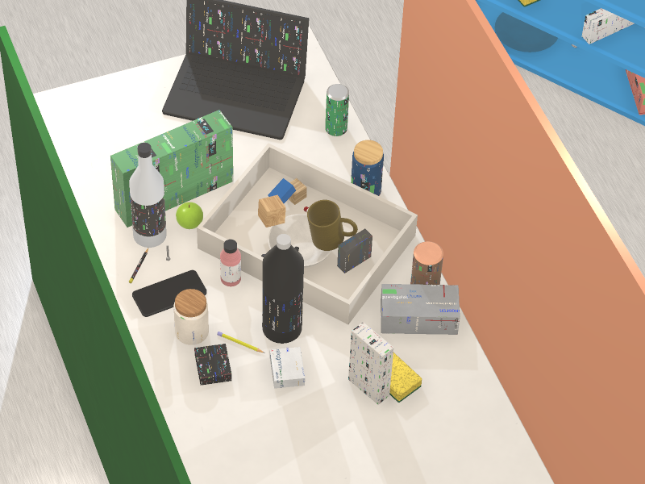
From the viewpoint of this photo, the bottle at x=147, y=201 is 14.6 feet away.
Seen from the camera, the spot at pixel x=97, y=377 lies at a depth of 15.4 feet.
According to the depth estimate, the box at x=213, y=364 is 14.3 feet from the camera.
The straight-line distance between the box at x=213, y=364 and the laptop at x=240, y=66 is 2.9 feet.
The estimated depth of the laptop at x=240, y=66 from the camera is 16.2 feet.
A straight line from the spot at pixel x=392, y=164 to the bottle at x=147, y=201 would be 4.3 feet long.
